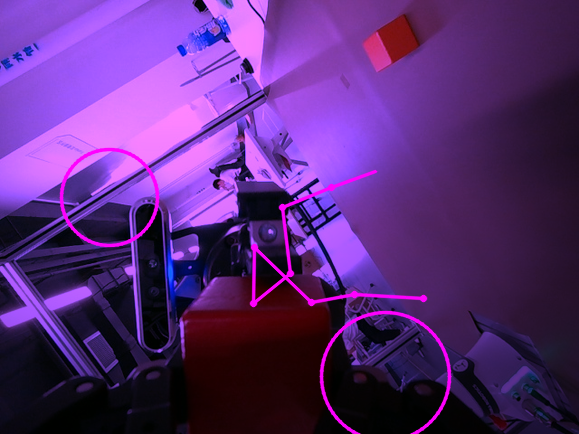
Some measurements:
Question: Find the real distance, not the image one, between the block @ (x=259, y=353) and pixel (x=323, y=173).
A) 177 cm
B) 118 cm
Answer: B) 118 cm

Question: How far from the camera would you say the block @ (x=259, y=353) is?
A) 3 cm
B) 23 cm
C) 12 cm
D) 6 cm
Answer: C) 12 cm

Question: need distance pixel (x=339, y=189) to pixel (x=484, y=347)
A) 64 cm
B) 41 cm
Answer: A) 64 cm

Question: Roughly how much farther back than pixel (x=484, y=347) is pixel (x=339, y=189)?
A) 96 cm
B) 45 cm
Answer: B) 45 cm

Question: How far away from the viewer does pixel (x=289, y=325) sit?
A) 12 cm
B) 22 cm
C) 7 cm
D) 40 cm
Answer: A) 12 cm

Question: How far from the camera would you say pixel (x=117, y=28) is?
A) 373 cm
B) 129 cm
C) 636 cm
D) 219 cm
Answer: D) 219 cm

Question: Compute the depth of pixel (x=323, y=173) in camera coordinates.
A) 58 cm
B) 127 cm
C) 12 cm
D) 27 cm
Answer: B) 127 cm

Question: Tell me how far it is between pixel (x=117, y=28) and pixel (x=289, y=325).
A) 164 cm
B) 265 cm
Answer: B) 265 cm

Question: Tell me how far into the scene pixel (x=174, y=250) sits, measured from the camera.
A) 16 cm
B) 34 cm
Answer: B) 34 cm

